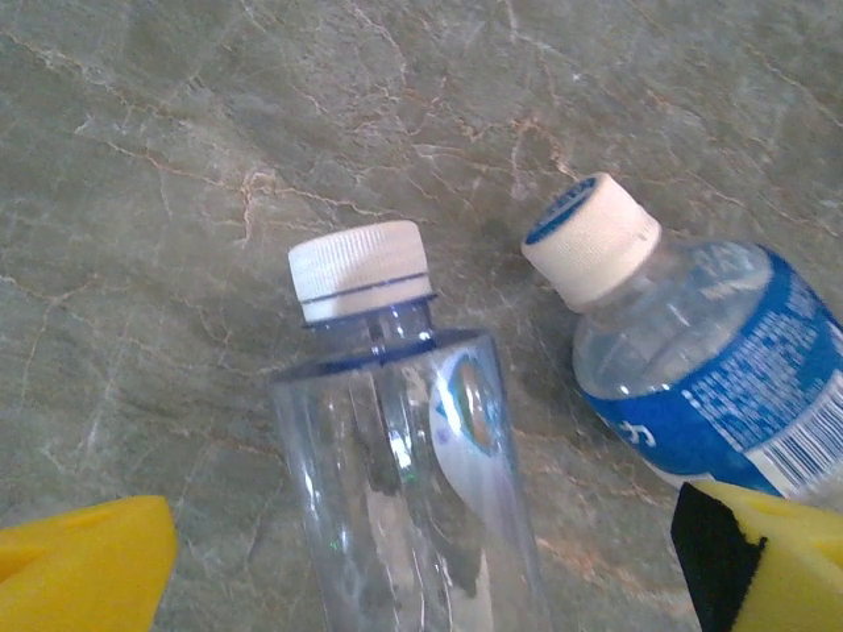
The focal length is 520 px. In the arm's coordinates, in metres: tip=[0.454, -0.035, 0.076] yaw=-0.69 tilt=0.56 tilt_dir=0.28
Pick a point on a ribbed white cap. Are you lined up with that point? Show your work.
Ribbed white cap: at (596, 236)
Going straight down, the gripper lands at: (399, 486)
Offset right in the image ≈ 0.051 m
Offset up in the image ≈ 0.054 m
Image right, in the arm's axes = (cos(yaw), sin(yaw)) = (cos(-0.69), sin(-0.69)) = (0.771, -0.637)
Image up, in the arm's axes = (-sin(yaw), cos(yaw)) = (0.637, 0.771)
Move = offset right · image right + offset up · image up = 0.051 · (0.771, -0.637) + 0.054 · (0.637, 0.771) = (0.074, 0.009) m
New position = tip + move = (0.454, -0.035) + (0.074, 0.009) = (0.528, -0.026) m
Distance to move = √(0.074² + 0.009²) = 0.075 m
Lined up (within 0.02 m)? 0.075 ≥ 0.02, so no
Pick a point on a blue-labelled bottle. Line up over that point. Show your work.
Blue-labelled bottle: at (709, 352)
Going straight down, the gripper lands at: (399, 486)
Offset right in the image ≈ 0.072 m
Offset up in the image ≈ 0.026 m
Image right, in the arm's axes = (cos(yaw), sin(yaw)) = (cos(-0.69), sin(-0.69)) = (0.771, -0.637)
Image up, in the arm's axes = (-sin(yaw), cos(yaw)) = (0.637, 0.771)
Move = offset right · image right + offset up · image up = 0.072 · (0.771, -0.637) + 0.026 · (0.637, 0.771) = (0.072, -0.026) m
New position = tip + move = (0.454, -0.035) + (0.072, -0.026) = (0.526, -0.061) m
Distance to move = √(0.072² + (-0.026)²) = 0.077 m
Already lined up (within 0.02 m)? 0.077 ≥ 0.02, so no
